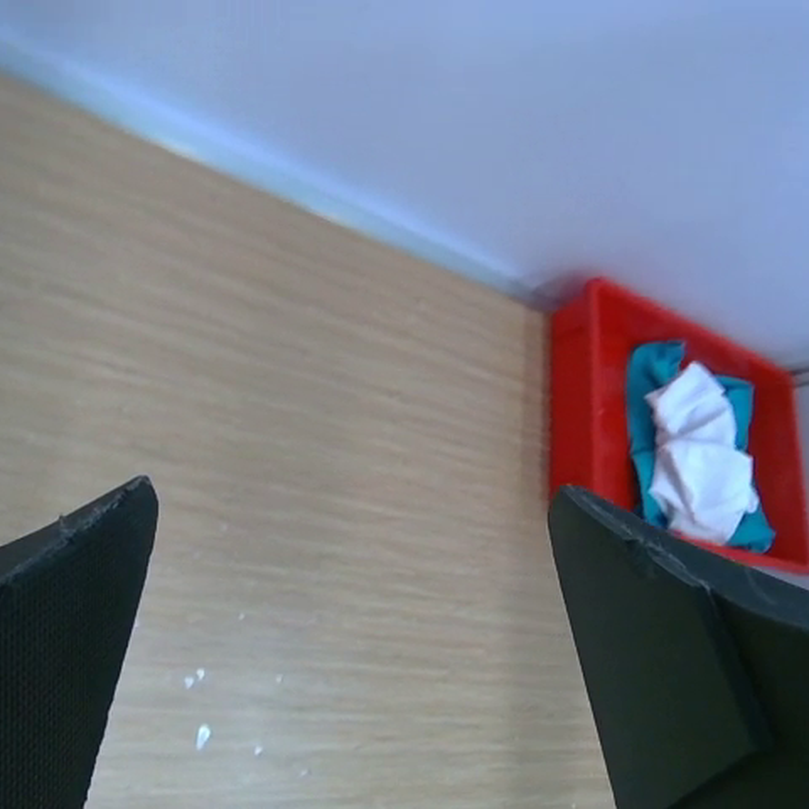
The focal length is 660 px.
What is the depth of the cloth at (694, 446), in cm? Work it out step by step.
Real size ~ 25.1 cm
Opposite edges: (680, 342), (708, 538)
Size in pixels = sqrt((708 - 680)**2 + (538 - 342)**2) = 198 px
Depth = focal length * real size / size in pixels = 660 * 25.1 / 198 = 83.7 cm
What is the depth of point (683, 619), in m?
0.088
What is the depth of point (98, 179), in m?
0.546
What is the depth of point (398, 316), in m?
0.688
